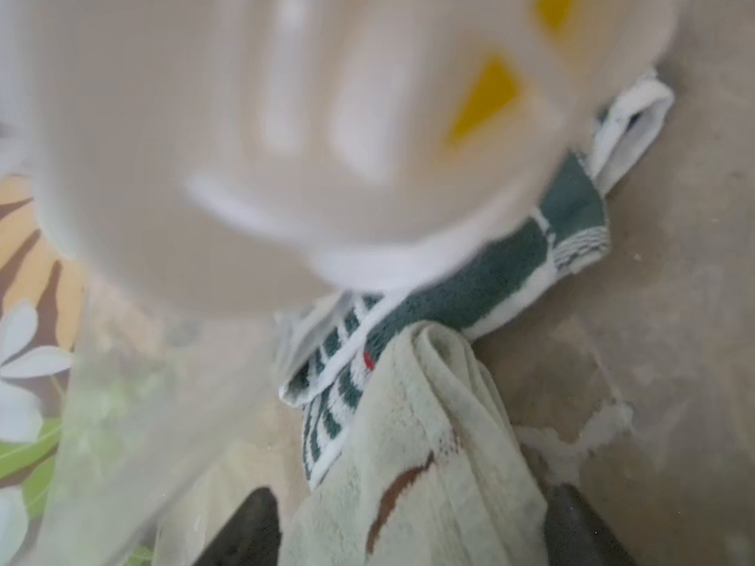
Projected onto the approach axis, the distance from the fingertips to the pale green towel at (x=416, y=421) comes to 2.7 cm.
Compared with the fingertips, the pale green towel at (x=416, y=421) sits off to the side by 0.1 cm to the right.
